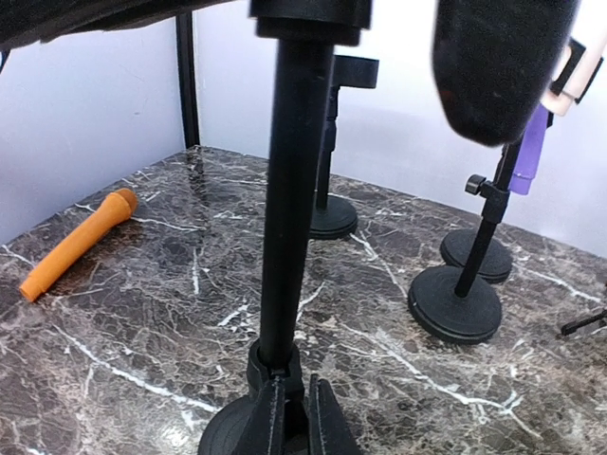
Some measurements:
1. How far must I push the gripper forward so the fingertips line up with the black stand located at [334, 218]? Measure in cm. Return JSON.
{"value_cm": 35.4}
2. What distance lies between the purple microphone and the tips of the gripper? Measure in cm. Return JSON.
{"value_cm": 32.3}
3. right of the claw: the black stand located at [334, 218]? Return JSON.
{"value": true}
